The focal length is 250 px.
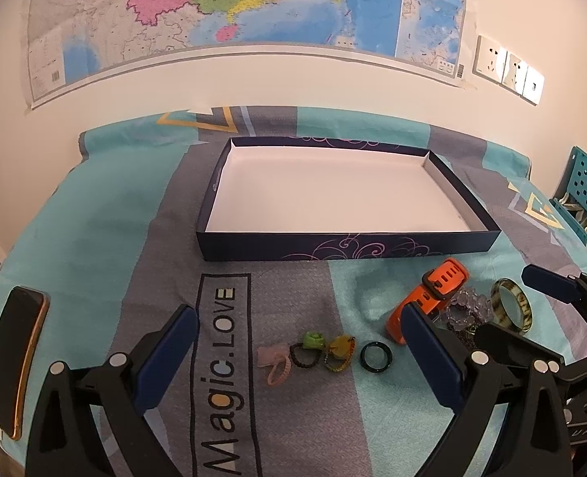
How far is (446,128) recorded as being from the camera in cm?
40.3

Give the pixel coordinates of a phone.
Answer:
(11, 360)

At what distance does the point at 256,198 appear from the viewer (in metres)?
0.26

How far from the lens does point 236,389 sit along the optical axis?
0.13 m

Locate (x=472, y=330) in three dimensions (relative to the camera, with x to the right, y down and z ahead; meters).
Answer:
(0.140, 0.073, 0.153)

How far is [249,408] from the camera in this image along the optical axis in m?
0.12

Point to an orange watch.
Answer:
[423, 302]

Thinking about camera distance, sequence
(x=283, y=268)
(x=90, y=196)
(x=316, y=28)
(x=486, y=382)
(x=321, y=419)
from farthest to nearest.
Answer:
(x=316, y=28) → (x=90, y=196) → (x=283, y=268) → (x=321, y=419) → (x=486, y=382)

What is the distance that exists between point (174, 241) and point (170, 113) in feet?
0.91

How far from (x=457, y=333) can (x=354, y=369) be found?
0.09 meters

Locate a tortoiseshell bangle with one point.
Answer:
[514, 306]

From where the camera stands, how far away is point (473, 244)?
212 mm

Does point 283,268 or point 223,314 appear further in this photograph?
point 283,268

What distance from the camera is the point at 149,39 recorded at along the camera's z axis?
268mm

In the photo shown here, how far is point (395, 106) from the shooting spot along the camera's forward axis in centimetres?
38.3

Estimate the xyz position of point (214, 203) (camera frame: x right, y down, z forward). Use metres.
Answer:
(-0.081, -0.035, 0.250)

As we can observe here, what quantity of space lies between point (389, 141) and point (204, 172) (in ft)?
1.04

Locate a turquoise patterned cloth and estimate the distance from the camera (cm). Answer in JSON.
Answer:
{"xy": [102, 232], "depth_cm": 21.2}

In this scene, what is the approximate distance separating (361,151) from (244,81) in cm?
22.0

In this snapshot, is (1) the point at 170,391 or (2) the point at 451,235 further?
(2) the point at 451,235

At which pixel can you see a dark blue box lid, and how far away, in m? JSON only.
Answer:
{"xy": [349, 249], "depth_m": 0.200}

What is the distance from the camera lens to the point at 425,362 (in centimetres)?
8.1
